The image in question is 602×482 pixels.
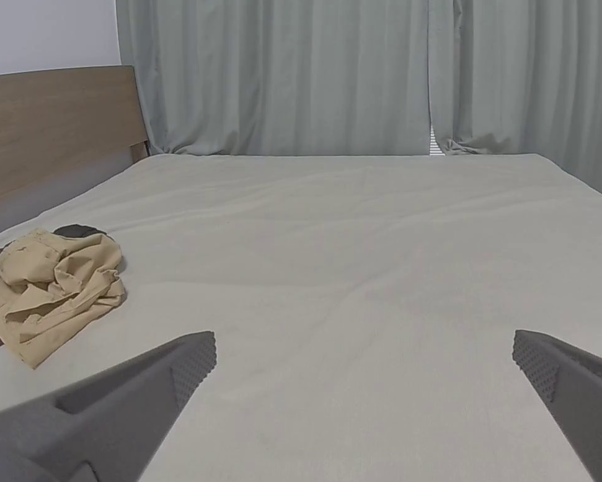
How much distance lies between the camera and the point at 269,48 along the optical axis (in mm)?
1268

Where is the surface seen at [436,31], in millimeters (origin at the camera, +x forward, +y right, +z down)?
(1057, 541, -850)

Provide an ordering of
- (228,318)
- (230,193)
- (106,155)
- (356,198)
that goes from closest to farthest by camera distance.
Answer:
(228,318) < (356,198) < (230,193) < (106,155)

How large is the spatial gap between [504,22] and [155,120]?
67.89 inches

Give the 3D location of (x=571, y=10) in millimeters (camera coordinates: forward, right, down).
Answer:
(827, 1137, -947)

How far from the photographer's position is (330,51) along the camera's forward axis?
3.986 feet

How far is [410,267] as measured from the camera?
0.608 meters

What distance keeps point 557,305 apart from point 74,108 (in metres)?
1.666

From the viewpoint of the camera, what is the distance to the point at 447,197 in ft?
2.918

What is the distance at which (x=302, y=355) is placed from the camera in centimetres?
46.1

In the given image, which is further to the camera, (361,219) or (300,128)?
(300,128)

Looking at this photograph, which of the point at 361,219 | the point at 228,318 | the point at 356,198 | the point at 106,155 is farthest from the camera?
the point at 106,155

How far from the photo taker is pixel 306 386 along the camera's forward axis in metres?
0.415

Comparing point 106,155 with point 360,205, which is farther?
point 106,155

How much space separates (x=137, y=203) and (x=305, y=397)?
0.881 meters

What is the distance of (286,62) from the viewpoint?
129.5 centimetres

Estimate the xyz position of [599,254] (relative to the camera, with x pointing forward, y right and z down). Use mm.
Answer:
(522, 638, 63)

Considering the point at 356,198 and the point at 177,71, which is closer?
the point at 356,198

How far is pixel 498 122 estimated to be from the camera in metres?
1.174

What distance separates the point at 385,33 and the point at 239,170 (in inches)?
32.90

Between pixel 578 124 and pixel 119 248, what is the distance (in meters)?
1.791

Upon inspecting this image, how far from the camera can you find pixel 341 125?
4.541ft

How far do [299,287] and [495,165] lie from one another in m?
1.012
